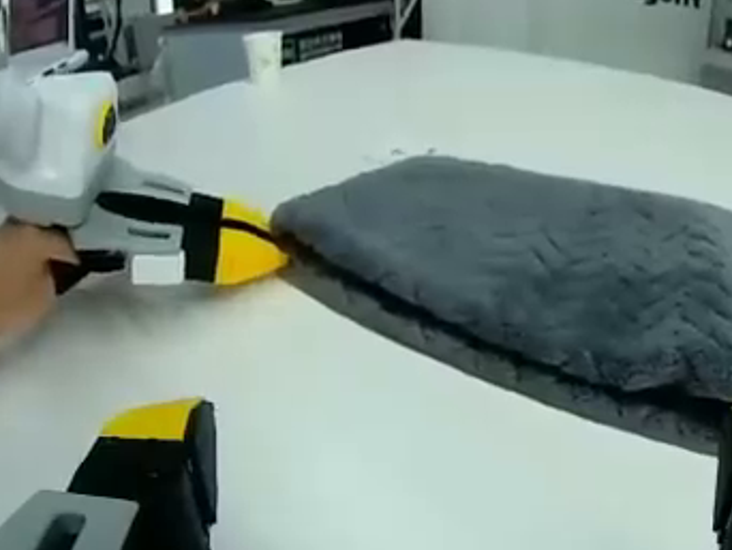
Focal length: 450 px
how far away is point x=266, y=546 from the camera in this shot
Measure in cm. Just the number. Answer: 14.8
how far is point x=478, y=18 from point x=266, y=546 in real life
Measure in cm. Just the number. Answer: 278.9
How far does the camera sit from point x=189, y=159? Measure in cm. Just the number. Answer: 46.4
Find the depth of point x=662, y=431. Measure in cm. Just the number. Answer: 15.7
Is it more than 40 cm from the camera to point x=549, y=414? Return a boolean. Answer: false
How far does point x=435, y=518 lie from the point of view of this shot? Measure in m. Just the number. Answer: 0.153
